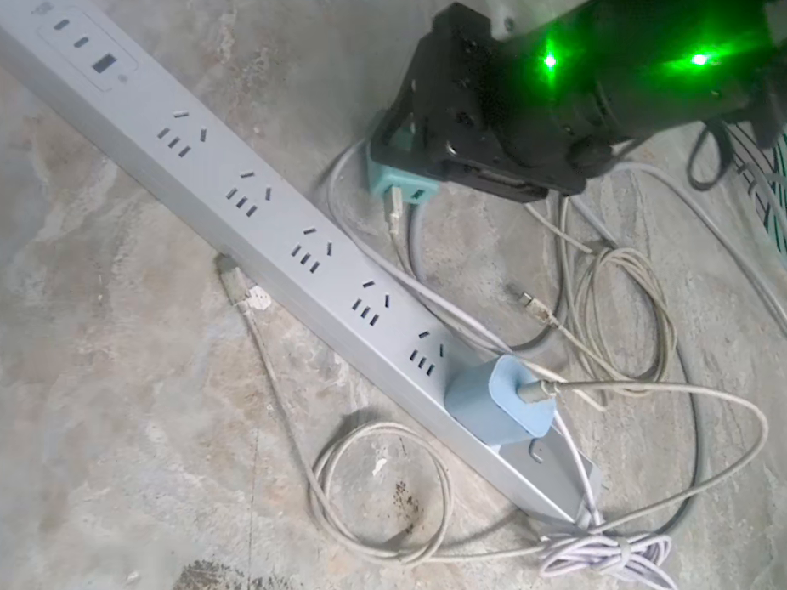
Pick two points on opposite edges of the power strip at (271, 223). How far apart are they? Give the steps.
Real span ≈ 5.0 cm
Edges: (236, 264), (298, 194)
Apparent span = √((298 - 236)² + (264 - 194)²) = 94 px
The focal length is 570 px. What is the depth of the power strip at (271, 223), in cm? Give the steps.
Depth = focal length × real span / apparent span = 570 × 5.0 / 94 = 30.3 cm
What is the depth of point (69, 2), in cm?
28.9
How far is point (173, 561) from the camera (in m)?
0.271
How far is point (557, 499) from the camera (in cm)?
34.9
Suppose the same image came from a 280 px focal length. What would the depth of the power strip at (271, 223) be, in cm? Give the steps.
Depth = focal length × real span / apparent span = 280 × 5.0 / 94 = 14.9 cm
